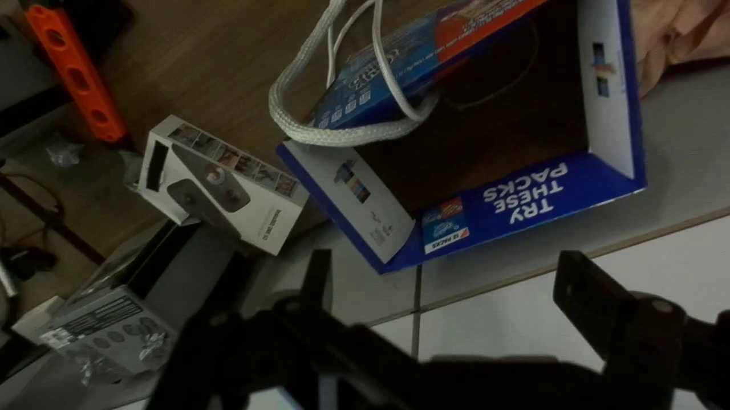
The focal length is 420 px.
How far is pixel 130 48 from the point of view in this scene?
0.57m

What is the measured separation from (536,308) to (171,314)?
1.537 feet

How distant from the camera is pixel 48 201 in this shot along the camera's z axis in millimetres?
759

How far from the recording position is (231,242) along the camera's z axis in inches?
28.46

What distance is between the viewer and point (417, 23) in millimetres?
424

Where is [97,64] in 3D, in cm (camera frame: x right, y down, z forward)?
(-37.7, -20.0, 58.6)

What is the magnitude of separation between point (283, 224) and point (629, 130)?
458mm

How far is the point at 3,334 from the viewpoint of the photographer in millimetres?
1009

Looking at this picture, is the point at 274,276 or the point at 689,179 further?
the point at 274,276

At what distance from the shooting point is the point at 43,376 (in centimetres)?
97.8

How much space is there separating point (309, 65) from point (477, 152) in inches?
9.79

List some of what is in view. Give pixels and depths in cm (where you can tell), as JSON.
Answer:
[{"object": "open box", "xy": [535, 193], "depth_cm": 38.5}, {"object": "rope", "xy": [342, 135]}]

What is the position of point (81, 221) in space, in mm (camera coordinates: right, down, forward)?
(-530, 27, 778)

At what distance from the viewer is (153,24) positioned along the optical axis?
0.54 meters

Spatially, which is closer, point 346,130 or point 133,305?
point 346,130

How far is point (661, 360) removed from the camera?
87mm

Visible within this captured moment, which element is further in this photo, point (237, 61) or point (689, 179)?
point (237, 61)

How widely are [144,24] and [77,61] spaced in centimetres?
10.4
